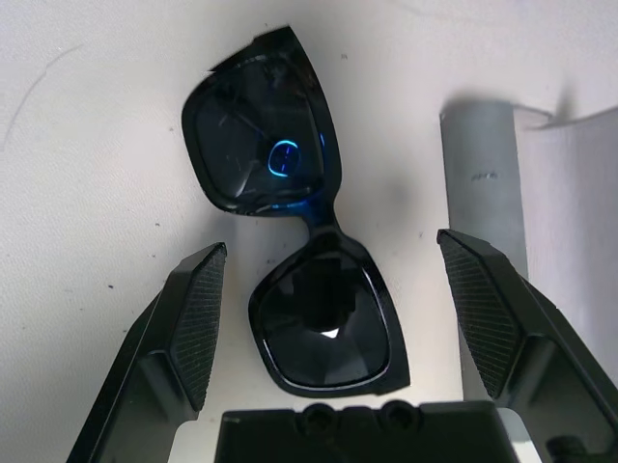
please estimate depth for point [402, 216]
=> About 192 millimetres.
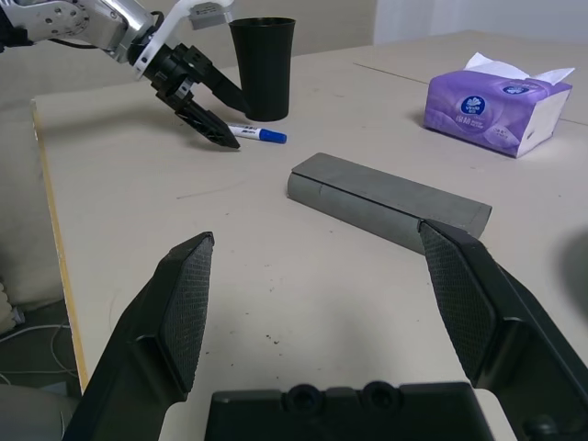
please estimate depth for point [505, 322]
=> About 77 millimetres.
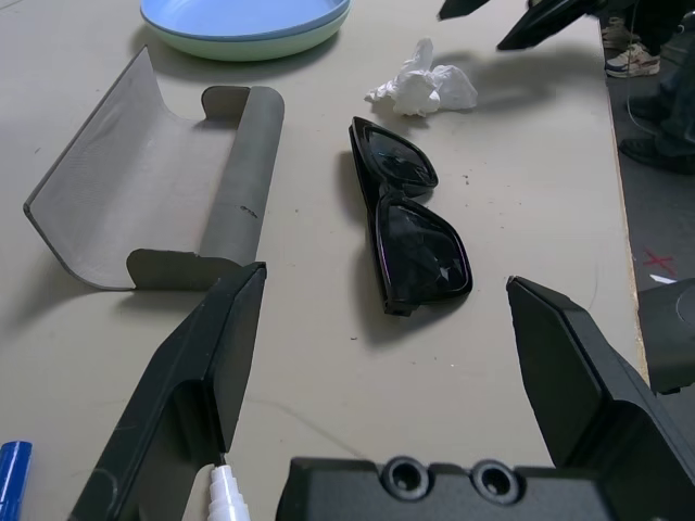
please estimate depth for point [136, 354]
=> About 204 millimetres.
